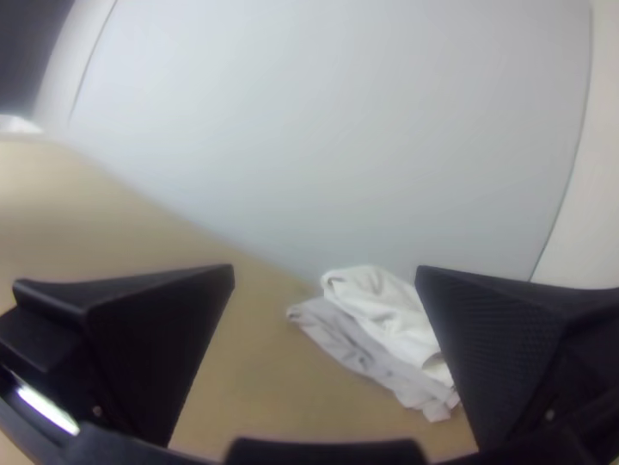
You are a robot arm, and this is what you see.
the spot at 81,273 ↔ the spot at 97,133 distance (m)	0.930
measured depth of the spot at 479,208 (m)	0.674
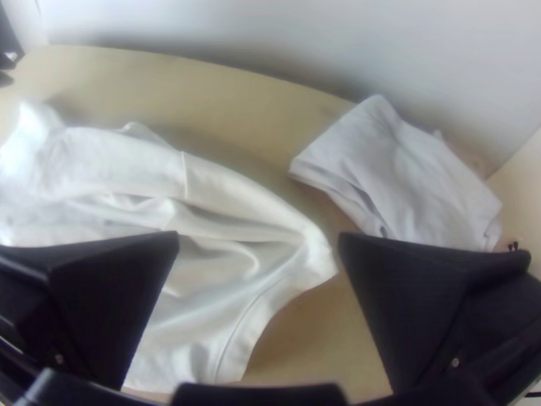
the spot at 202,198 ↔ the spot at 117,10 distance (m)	0.709
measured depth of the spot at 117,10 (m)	0.492
